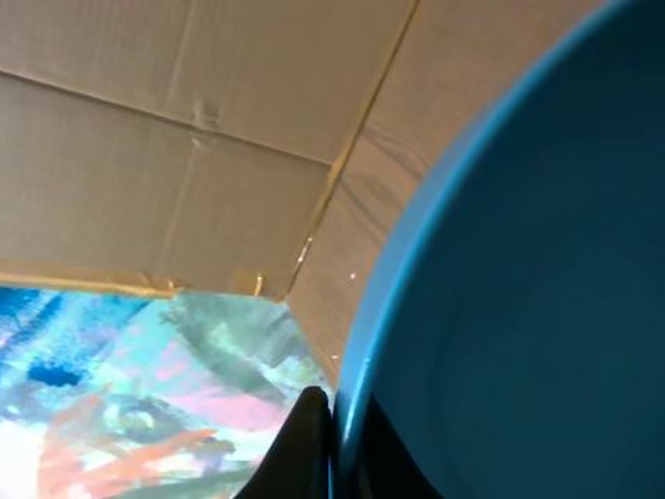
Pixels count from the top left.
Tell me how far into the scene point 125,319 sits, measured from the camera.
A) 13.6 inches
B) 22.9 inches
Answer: B)
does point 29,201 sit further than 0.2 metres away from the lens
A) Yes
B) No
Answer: A)
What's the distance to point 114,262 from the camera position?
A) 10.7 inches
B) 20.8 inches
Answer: B)
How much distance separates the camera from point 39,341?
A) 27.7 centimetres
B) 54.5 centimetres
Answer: B)
